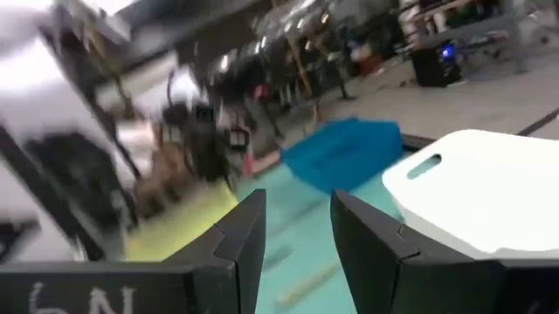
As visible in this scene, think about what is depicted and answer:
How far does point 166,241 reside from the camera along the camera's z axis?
68.9 cm

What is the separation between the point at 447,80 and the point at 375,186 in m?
3.37

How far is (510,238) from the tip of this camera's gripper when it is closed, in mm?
296

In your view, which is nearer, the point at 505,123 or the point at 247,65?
the point at 505,123

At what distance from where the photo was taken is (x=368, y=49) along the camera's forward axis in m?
4.68

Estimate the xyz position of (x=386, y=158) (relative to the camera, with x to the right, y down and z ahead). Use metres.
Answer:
(0.205, 0.001, 0.533)

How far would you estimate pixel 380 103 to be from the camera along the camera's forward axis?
145.35 inches

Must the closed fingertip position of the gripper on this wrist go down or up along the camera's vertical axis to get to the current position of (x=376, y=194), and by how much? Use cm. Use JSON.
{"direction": "down", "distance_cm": 4.3}

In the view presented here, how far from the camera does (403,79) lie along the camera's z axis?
403.1cm

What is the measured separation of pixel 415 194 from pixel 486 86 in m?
2.86

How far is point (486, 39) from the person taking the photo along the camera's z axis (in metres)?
3.13

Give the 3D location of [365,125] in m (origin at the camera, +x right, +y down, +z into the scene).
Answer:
(0.202, -0.074, 0.650)

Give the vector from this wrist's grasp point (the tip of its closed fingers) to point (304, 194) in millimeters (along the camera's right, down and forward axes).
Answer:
(48, 59, 499)

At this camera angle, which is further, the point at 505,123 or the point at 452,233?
the point at 505,123

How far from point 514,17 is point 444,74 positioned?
754 millimetres

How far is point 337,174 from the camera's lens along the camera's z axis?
0.50 metres

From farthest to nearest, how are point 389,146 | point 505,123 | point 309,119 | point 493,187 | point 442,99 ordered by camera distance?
point 309,119 → point 442,99 → point 505,123 → point 389,146 → point 493,187

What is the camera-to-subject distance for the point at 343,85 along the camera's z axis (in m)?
4.86

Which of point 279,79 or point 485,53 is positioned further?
point 279,79

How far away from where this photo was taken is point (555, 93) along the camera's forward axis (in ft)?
6.35

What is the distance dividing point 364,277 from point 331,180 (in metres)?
0.43

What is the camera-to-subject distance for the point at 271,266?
0.44 m

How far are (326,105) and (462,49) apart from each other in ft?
7.08

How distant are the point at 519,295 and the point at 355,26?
16.885ft

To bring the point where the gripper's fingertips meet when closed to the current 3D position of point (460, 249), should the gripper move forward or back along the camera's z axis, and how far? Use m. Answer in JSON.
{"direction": "forward", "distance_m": 0.174}

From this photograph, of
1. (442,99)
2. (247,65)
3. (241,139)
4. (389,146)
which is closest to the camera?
(389,146)

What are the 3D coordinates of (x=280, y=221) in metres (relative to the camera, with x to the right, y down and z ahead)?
(0.008, 0.124, 0.550)
